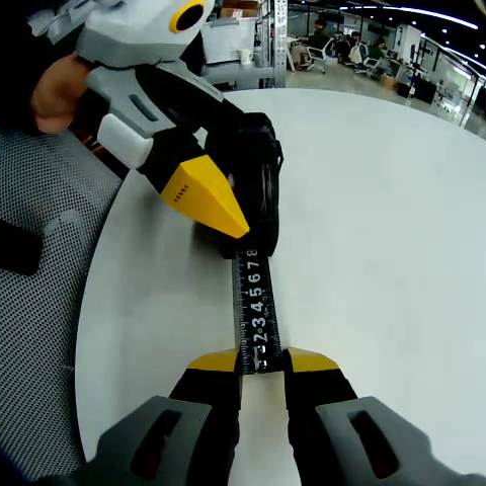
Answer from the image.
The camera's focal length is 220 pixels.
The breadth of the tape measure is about two centimetres.
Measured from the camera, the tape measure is twelve centimetres away.
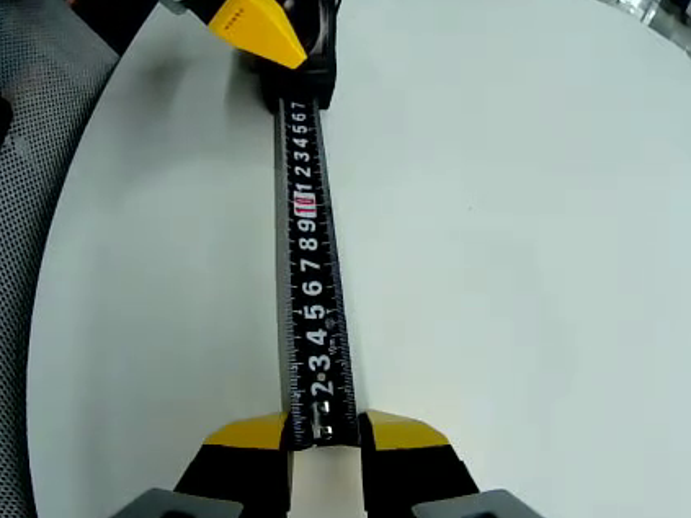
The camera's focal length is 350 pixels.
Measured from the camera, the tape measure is twelve centimetres away.
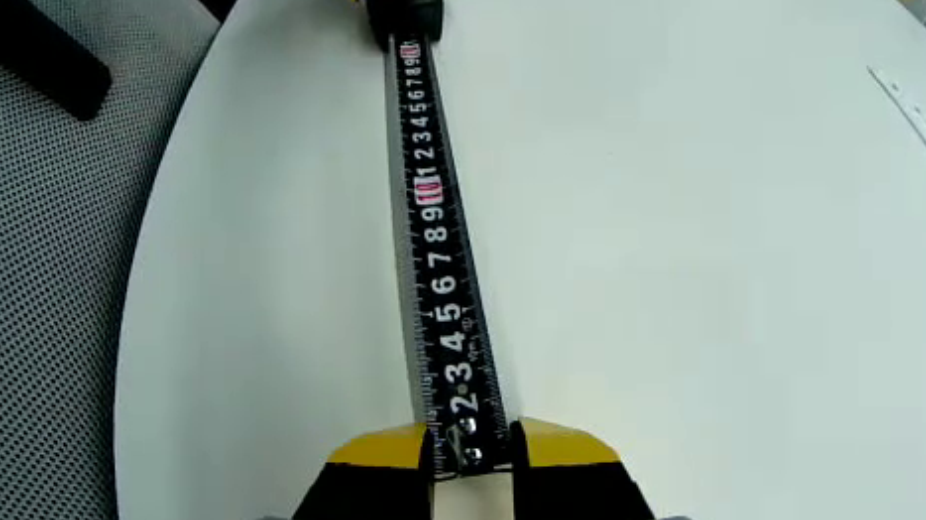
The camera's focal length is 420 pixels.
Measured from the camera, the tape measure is thirteen centimetres away.
